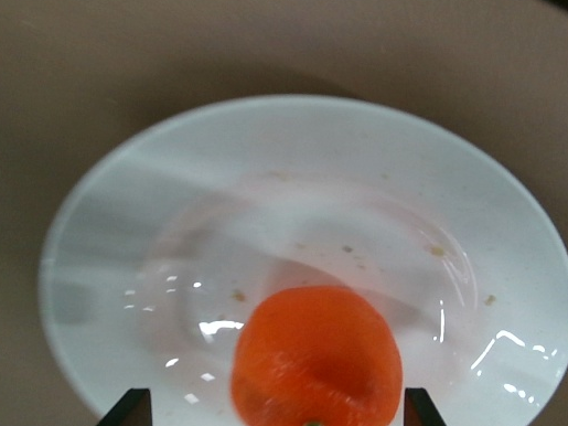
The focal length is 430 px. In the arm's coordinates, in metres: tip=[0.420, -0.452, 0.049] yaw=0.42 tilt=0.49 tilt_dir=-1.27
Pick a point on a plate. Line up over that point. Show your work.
Plate: pixel (105, 220)
Going straight down, the gripper lands at: (279, 390)
Error right in the image ≈ -0.075 m
Error up in the image ≈ 0.053 m
Image right, in the arm's axes = (cos(yaw), sin(yaw)) = (cos(0.42), sin(0.42)) = (0.913, 0.408)
Image up, in the arm's axes = (-sin(yaw), cos(yaw)) = (-0.408, 0.913)
Move = error right * image right + error up * image up = -0.075 * (0.913, 0.408) + 0.053 * (-0.408, 0.913) = (-0.090, 0.018) m
Target = tip + move = (0.420, -0.452) + (-0.090, 0.018) = (0.330, -0.434) m
Length of the move = sqrt((-0.090)^2 + 0.018^2) = 0.092 m
Lined up already (within 0.02 m)? 0.092 >= 0.02, so no
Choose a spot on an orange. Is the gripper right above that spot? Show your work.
Orange: pixel (315, 369)
Going straight down, the gripper lands at: (279, 390)
Error right in the image ≈ 0.014 m
Error up in the image ≈ 0.007 m
Image right, in the arm's axes = (cos(yaw), sin(yaw)) = (cos(0.42), sin(0.42)) = (0.913, 0.408)
Image up, in the arm's axes = (-sin(yaw), cos(yaw)) = (-0.408, 0.913)
Move = error right * image right + error up * image up = 0.014 * (0.913, 0.408) + 0.007 * (-0.408, 0.913) = (0.010, 0.012) m
Target = tip + move = (0.420, -0.452) + (0.010, 0.012) = (0.430, -0.440) m
Length of the move = sqrt(0.010^2 + 0.012^2) = 0.016 m
Lined up (within 0.02 m)? 0.016 < 0.02, so yes
